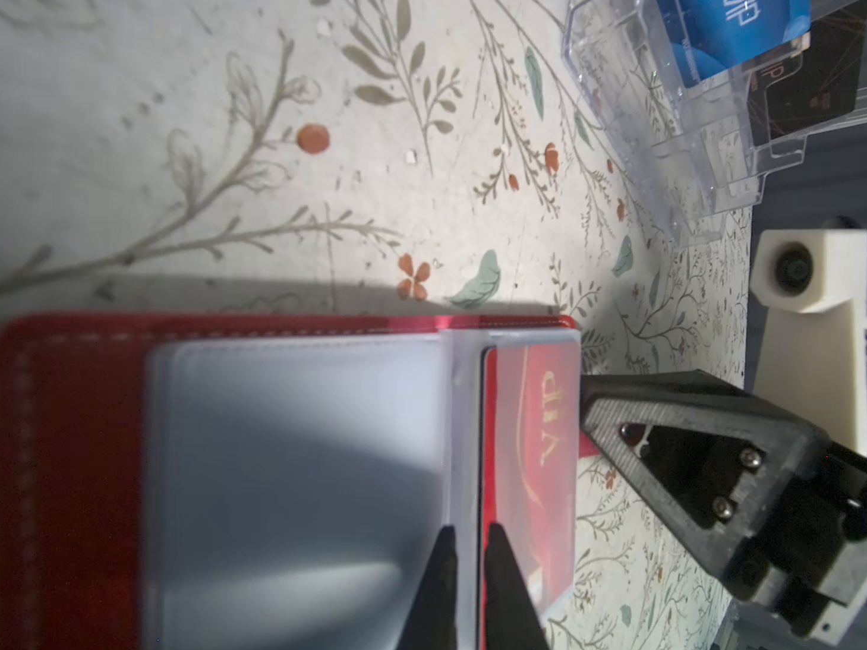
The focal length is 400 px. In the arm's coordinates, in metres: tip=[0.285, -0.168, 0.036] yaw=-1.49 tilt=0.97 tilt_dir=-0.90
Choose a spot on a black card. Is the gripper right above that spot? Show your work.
Black card: pixel (796, 99)
Going straight down, the gripper lands at: (408, 517)
Error right in the picture ≈ 0.240 m
Error up in the picture ≈ 0.175 m
Picture right, in the arm's axes = (cos(yaw), sin(yaw)) = (cos(-1.49), sin(-1.49)) = (0.081, -0.997)
Picture up, in the arm's axes = (-sin(yaw), cos(yaw)) = (0.997, 0.081)
Move = error right × picture right + error up × picture up = 0.240 × (0.081, -0.997) + 0.175 × (0.997, 0.081) = (0.194, -0.225) m
Goal = tip + move = (0.285, -0.168) + (0.194, -0.225) = (0.479, -0.393) m
Distance to move = √(0.194² + (-0.225)²) = 0.297 m
Lined up (within 0.02 m)? 0.297 ≥ 0.02, so no
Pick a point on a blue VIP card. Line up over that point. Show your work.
Blue VIP card: pixel (732, 8)
Going straight down, the gripper lands at: (408, 517)
Error right in the picture ≈ 0.140 m
Error up in the picture ≈ 0.181 m
Picture right, in the arm's axes = (cos(yaw), sin(yaw)) = (cos(-1.49), sin(-1.49)) = (0.081, -0.997)
Picture up, in the arm's axes = (-sin(yaw), cos(yaw)) = (0.997, 0.081)
Move = error right × picture right + error up × picture up = 0.140 × (0.081, -0.997) + 0.181 × (0.997, 0.081) = (0.192, -0.125) m
Goal = tip + move = (0.285, -0.168) + (0.192, -0.125) = (0.477, -0.293) m
Distance to move = √(0.192² + (-0.125)²) = 0.229 m
Lined up to begin with (within 0.02 m)? 0.229 ≥ 0.02, so no
